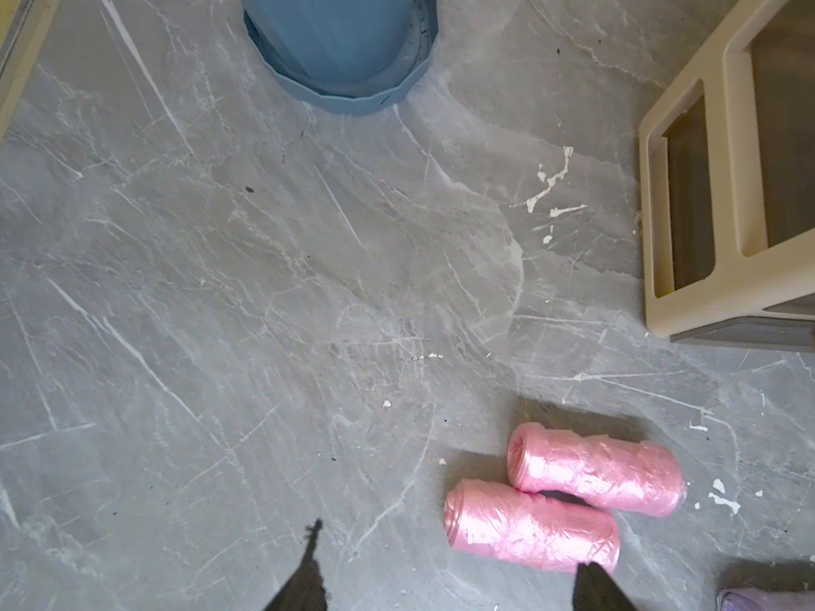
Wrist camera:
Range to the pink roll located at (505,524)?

240mm from the camera.

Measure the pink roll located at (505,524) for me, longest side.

About 101mm.

